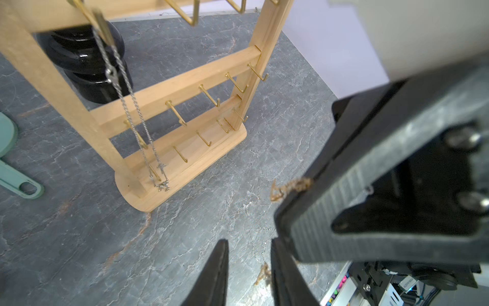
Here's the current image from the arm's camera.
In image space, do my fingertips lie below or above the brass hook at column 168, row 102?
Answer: In the 2D image, the fingertips are below the brass hook at column 168, row 102.
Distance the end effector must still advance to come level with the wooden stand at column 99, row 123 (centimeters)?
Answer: Estimated 6.7 centimeters.
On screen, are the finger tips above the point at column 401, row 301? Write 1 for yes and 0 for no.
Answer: 1.
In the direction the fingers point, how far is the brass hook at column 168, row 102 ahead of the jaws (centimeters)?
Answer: Roughly 11.2 centimeters.
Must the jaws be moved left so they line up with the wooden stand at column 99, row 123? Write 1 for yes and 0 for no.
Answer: 1
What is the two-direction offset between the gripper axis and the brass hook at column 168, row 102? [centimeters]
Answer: It's 7.8 centimeters left and 5.1 centimeters up in the gripper's frame.
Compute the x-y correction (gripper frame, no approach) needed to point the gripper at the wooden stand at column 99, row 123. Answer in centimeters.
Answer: Go 11.5 centimeters left and 4.5 centimeters up.
